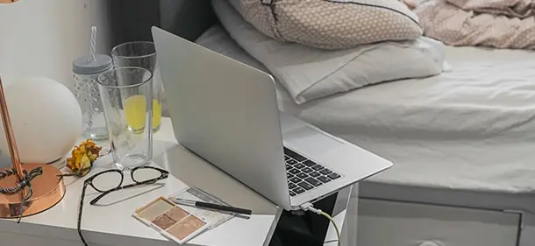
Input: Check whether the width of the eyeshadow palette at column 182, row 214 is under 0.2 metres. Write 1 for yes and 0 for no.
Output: 1
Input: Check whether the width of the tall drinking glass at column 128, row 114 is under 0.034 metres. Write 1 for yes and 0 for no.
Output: 0
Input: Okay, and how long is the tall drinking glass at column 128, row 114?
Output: 0.15 metres
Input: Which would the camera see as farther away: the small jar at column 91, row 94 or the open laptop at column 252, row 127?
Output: The small jar
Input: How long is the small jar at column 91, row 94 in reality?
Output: 0.13 metres
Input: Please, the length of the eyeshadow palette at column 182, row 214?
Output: 0.14 metres
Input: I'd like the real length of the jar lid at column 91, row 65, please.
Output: 0.06 metres
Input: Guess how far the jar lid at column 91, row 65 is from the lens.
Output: 1.60 metres
